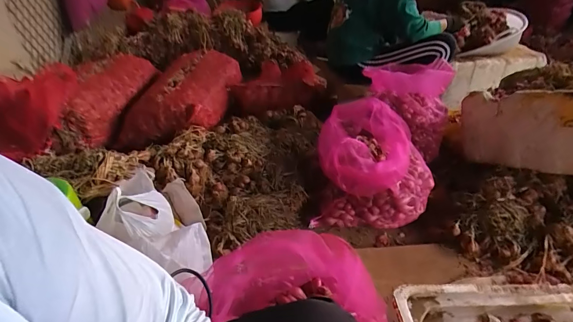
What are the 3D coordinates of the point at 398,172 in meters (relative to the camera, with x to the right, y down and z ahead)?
(0.316, 0.032, 0.946)

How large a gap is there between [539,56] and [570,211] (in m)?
1.01

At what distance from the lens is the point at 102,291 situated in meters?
0.24

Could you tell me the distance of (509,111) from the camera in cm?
115.2

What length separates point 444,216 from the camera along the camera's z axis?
1.07m

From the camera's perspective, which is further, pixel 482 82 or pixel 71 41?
pixel 71 41

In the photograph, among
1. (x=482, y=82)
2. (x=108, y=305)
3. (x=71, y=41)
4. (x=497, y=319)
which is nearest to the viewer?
(x=108, y=305)

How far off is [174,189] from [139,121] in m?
0.49

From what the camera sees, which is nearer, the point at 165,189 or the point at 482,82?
the point at 165,189

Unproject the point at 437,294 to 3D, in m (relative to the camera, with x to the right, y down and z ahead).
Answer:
(0.194, 0.172, 0.432)

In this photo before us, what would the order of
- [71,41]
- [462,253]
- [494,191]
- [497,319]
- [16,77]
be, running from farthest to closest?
[71,41] → [16,77] → [494,191] → [462,253] → [497,319]

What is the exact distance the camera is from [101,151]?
3.366 feet

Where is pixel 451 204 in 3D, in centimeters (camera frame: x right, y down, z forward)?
(52.1, 13.6, 105.9)

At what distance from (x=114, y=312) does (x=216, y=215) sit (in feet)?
2.73

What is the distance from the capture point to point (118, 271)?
0.26 m

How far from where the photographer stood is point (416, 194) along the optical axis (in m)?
1.03

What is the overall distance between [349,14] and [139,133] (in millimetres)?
1137

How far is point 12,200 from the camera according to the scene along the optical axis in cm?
19.3

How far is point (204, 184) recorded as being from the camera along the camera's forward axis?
3.578 ft

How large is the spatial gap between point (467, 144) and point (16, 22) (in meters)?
2.09

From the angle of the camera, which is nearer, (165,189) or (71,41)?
(165,189)

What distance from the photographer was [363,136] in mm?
1176

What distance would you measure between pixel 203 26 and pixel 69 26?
76.2cm
